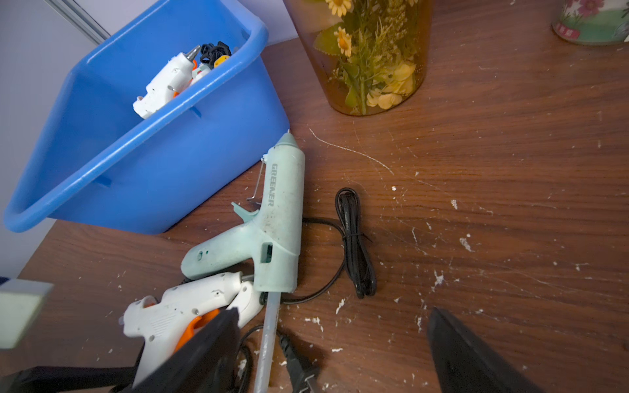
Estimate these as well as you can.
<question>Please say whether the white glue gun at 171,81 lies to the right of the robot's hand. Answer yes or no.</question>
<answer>no</answer>
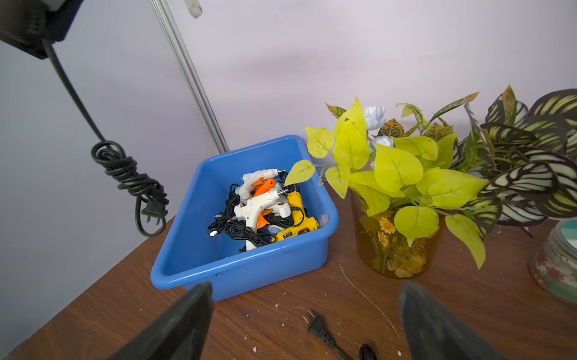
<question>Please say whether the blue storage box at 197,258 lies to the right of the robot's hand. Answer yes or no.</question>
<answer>no</answer>
